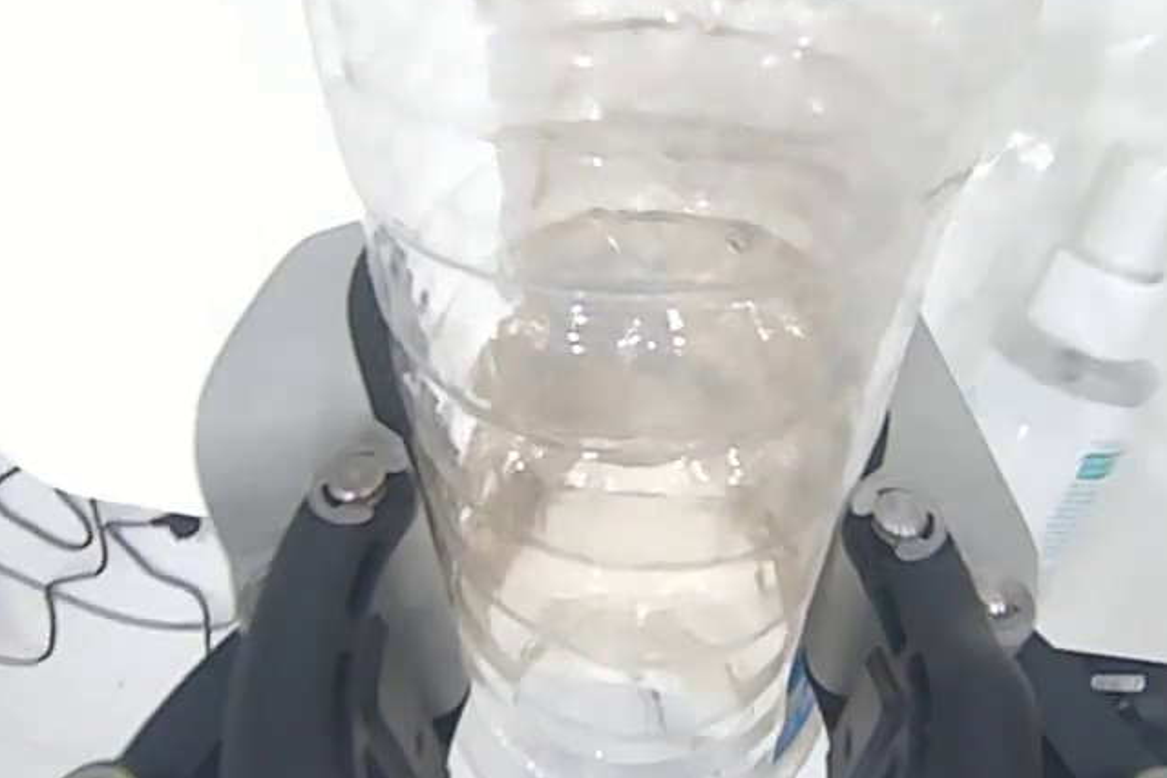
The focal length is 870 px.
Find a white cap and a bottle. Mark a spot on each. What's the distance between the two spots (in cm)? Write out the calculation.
White cap: at (1100, 294), depth ~ 19.4 cm
Bottle: at (1060, 388), depth ~ 19.7 cm
Offset across the image ~ 2.3 cm
Depth offset = 19.7 - 19.4 = 0.3 cm
Distance = sqrt(offset across the image**2 + depth offset**2) = sqrt(2.3**2 + 0.3**2) = 2.3 cm
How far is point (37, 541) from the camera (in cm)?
115.9
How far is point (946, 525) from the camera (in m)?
0.094
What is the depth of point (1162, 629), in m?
0.256
